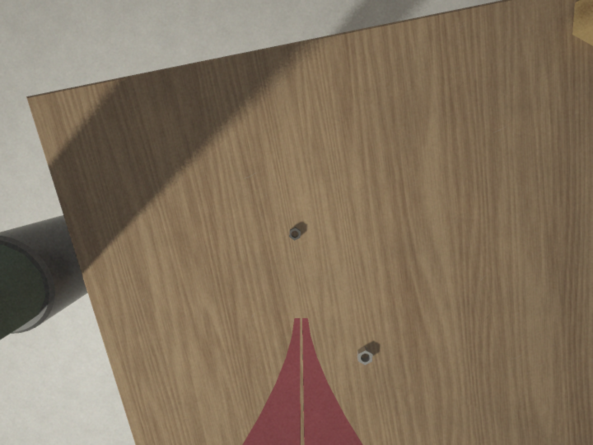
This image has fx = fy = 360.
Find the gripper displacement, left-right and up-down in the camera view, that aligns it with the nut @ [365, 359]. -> Right by 61 mm, down by 113 mm
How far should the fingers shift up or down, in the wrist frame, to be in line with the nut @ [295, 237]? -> Up by 3 mm
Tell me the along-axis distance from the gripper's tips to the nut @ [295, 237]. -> 151 mm
